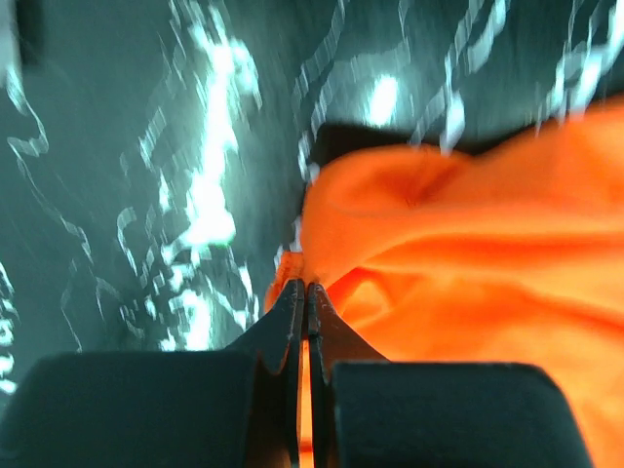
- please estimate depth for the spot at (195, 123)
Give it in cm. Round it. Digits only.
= 18
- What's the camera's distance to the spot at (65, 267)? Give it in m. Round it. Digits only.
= 0.22
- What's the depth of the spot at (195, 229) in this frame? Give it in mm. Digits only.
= 208
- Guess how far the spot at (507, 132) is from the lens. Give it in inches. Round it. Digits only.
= 7
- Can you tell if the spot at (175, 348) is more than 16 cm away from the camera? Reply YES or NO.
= YES
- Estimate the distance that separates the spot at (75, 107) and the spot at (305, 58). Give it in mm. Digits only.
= 108
